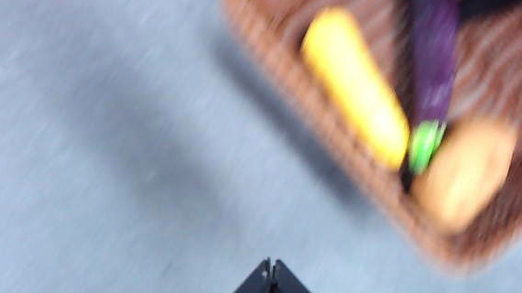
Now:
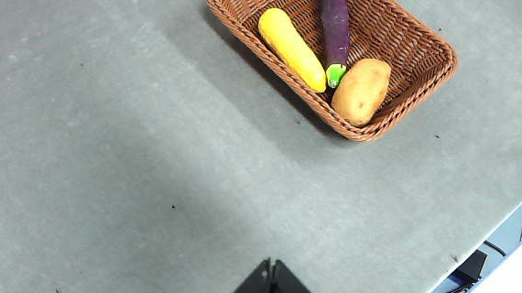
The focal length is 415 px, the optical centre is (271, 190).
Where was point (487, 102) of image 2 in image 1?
out of view
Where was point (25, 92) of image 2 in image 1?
[8, 114]
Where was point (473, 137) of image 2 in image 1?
hidden
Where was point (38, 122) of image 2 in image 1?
[20, 152]
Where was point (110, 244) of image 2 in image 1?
out of view
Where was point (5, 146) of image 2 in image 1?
out of view
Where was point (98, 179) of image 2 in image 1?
[82, 228]
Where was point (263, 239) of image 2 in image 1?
out of view
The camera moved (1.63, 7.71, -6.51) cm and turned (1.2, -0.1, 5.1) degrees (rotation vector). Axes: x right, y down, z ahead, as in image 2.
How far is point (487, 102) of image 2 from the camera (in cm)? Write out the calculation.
Same point in image 1: out of view, so can't triangulate
Depth by eye ≈ 57.6 cm
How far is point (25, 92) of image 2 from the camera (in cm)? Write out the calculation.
Same point in image 1: (8, 114)
Lens distortion: small
Corrected for the turn = (8, 114) rotated by (-1.2, 0.1, -5.1) degrees = (5, 147)
Disparity in y = 147 - 92 = 55 px
Pixels from centre = 147 - 190 = -43 px
Depth = (focal length × move down - pixels from centre × move ahead) / disparity = (415 × 7.71 - (-43) × (-6.51)) / 55 = (3199.65 - 279.93) / 55 = 2919.72 / 55 = 53.1 cm
